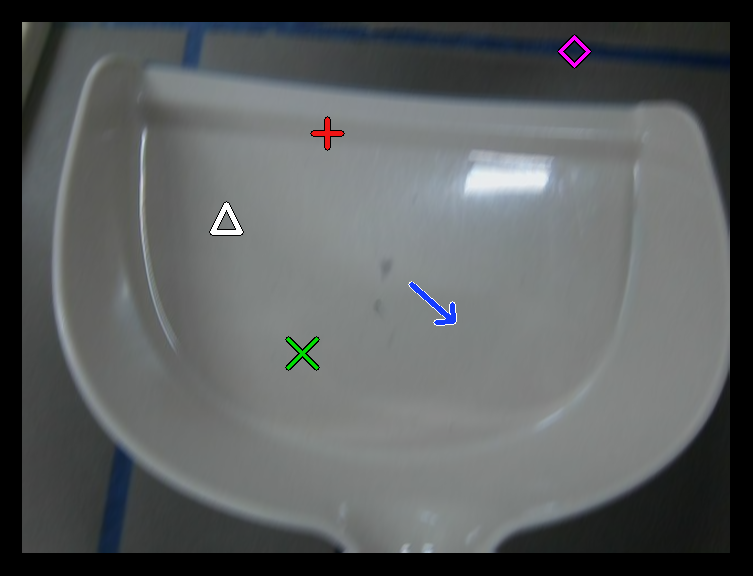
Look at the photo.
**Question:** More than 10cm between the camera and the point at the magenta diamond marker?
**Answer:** yes

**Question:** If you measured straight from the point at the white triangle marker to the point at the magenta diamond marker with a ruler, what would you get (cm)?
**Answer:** ~22.8cm

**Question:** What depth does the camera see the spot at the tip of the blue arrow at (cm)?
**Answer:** ~24.1cm

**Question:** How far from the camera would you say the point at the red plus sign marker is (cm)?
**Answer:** ~26.4cm

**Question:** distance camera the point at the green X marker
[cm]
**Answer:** ~23.5cm

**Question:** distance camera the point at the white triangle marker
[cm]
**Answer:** ~24.8cm

